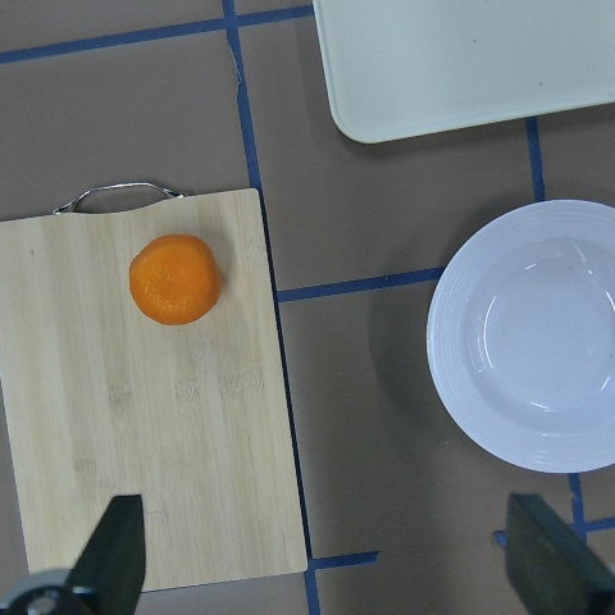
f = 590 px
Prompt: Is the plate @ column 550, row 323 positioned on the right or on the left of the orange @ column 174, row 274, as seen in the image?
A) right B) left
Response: A)

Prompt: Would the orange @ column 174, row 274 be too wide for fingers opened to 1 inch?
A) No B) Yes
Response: B)

